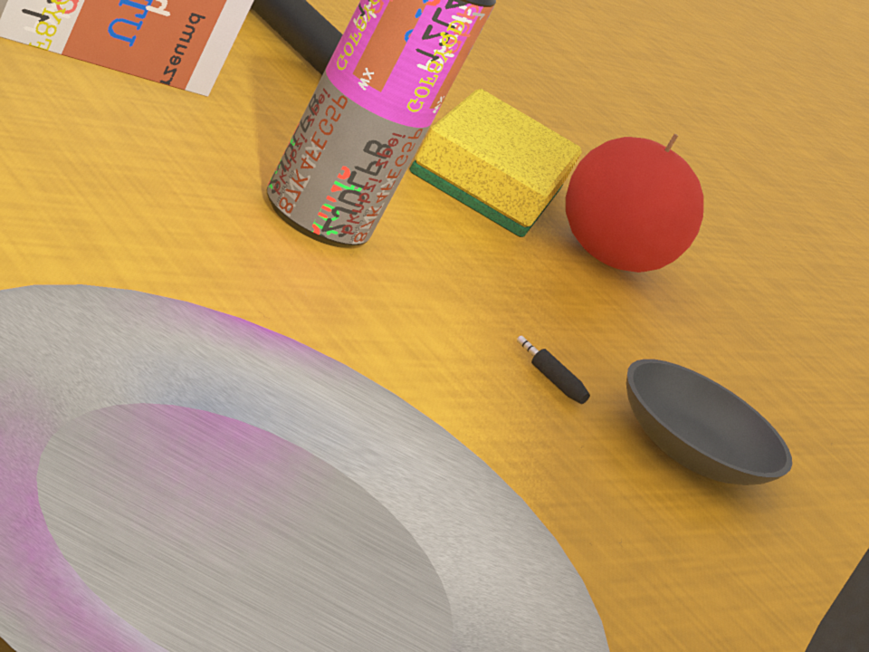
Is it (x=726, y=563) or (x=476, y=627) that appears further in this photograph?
(x=726, y=563)

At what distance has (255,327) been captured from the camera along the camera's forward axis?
2.270 ft

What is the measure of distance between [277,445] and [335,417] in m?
0.032

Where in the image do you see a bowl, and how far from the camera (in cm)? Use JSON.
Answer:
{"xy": [705, 425], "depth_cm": 85.1}

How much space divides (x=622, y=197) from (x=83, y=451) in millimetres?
428

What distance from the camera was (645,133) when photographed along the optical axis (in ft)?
4.086

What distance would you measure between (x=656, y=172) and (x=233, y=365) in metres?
0.350

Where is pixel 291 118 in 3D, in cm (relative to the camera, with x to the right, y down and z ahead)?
(-7.4, -10.7, 94.6)

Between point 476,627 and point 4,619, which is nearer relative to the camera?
point 4,619

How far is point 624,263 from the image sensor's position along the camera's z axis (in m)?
0.965

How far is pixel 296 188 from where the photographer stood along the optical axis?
0.819 meters

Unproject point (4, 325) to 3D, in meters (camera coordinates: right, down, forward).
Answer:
(-0.144, 0.000, 0.611)

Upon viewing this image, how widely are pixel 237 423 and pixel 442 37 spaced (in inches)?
8.66

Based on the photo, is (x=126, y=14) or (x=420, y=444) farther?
(x=126, y=14)

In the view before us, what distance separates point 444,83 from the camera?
80.2 centimetres

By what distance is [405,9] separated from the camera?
0.779 m

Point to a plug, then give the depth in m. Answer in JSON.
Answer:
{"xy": [556, 372], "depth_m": 0.815}

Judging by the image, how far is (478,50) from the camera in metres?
1.222

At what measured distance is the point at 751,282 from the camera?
108.1 cm
